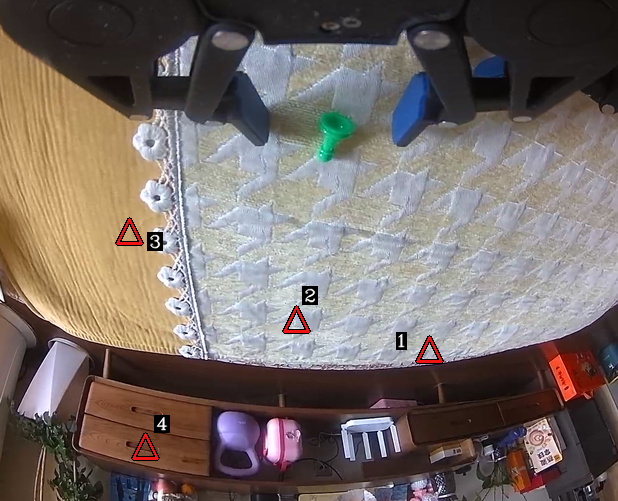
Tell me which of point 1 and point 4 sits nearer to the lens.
point 1
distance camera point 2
about 10.6 inches
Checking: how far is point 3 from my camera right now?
about 7.9 inches
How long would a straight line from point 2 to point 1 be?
about 5.8 inches
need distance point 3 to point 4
about 46.1 inches
